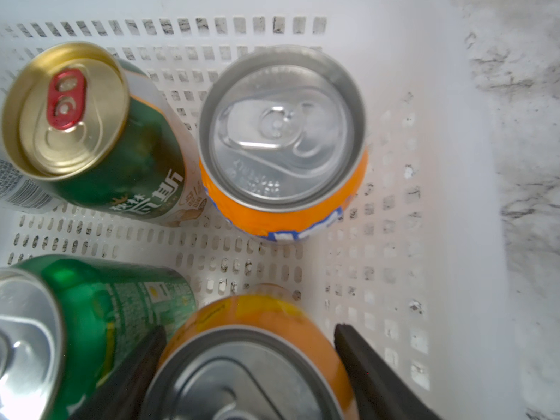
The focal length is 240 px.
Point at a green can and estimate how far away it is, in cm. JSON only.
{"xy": [96, 136], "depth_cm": 8.3}
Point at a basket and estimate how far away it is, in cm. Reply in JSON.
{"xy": [402, 272], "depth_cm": 9.5}
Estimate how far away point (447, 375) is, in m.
0.071
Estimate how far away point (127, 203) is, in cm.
10.7
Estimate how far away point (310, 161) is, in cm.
7.0
